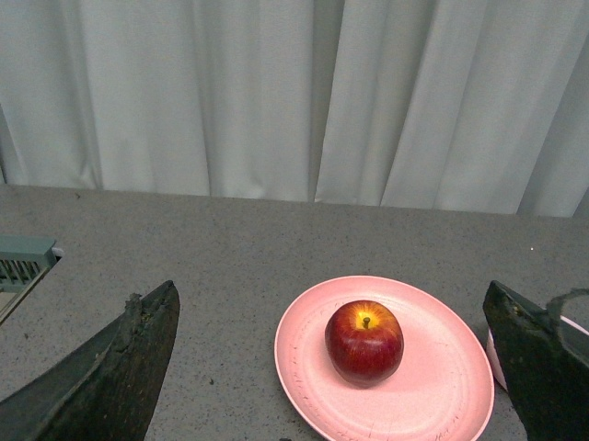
* **depth to point x=375, y=105:** 24 inches.
* **est. distance point x=419, y=277 to point x=184, y=286:** 13 inches.
* **point x=419, y=277 camera depth:** 21 inches.
* **viewer distance to point x=149, y=28:** 22 inches.
